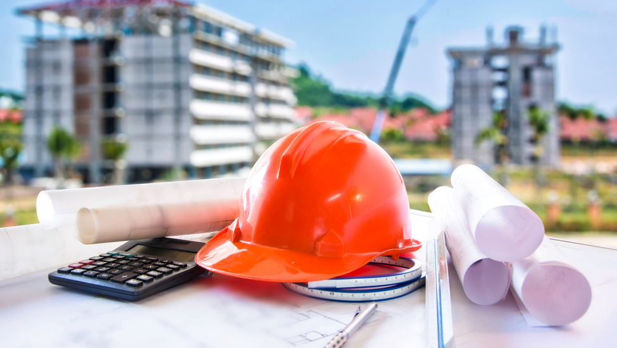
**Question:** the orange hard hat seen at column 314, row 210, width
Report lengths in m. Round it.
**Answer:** Around 0.18m across.

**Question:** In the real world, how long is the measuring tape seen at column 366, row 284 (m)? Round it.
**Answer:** close to 0.16m

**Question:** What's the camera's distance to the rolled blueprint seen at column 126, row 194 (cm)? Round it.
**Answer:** I'd estimate 85cm.

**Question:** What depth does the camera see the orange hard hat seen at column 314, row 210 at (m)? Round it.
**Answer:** Somewhere near 0.70m.

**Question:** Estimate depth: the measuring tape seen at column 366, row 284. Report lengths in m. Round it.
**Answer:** It's 0.67m away.

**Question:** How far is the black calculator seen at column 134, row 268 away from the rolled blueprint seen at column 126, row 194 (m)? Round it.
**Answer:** It's about 0.18m.

